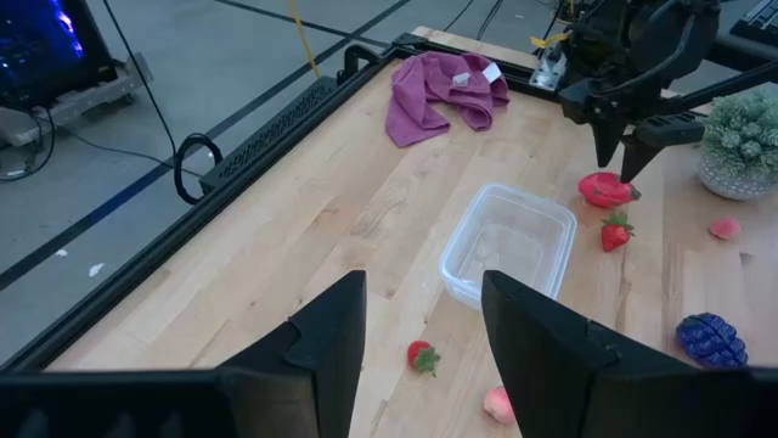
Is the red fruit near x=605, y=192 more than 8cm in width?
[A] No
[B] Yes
[A]
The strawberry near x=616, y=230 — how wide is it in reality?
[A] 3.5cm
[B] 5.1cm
[A]
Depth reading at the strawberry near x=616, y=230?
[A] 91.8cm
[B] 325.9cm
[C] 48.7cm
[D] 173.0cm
[C]
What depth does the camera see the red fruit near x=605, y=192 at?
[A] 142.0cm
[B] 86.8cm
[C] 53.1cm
[C]
